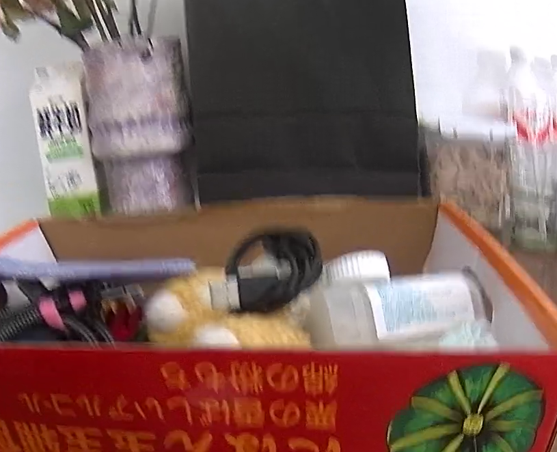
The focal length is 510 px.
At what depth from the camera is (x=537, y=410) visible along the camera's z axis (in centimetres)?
15.4

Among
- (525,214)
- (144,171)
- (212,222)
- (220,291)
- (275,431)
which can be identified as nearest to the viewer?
(275,431)

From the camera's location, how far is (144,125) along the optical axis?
1.913 feet

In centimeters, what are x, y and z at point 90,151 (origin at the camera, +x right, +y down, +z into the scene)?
(-23.8, -10.5, 63.1)

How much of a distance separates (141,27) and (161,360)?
1.703 ft

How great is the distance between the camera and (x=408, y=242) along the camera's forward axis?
0.374 metres

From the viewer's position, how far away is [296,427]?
16.3 centimetres

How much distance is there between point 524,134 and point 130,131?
1.536 ft

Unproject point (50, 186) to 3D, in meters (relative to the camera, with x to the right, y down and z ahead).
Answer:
(-0.298, -0.063, 0.634)

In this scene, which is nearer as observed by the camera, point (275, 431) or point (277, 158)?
point (275, 431)

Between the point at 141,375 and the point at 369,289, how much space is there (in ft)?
0.352

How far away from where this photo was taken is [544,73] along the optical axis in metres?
0.575

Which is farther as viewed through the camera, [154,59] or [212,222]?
[154,59]

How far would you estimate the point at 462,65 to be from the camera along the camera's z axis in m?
0.621

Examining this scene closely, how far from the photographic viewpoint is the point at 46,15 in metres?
0.557

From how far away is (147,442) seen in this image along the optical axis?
17.1cm

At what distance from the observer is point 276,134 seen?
0.571 m

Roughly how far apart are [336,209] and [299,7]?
0.291 meters

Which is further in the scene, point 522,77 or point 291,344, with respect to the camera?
point 522,77

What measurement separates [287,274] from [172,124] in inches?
16.54

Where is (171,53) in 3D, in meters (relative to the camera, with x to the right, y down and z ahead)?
(-0.119, -0.215, 0.587)

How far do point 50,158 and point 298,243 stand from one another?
1.658 ft

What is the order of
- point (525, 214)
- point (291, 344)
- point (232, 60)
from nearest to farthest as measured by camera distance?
point (291, 344) < point (525, 214) < point (232, 60)
